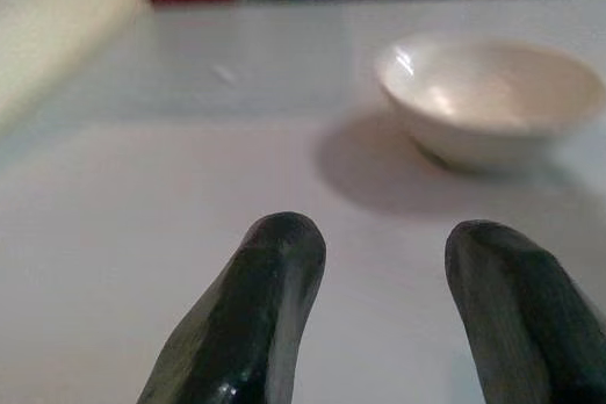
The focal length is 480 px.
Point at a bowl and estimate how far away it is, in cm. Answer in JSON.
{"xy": [485, 103], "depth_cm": 39.1}
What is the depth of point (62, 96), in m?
0.456
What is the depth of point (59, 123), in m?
0.415
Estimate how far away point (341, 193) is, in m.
0.332
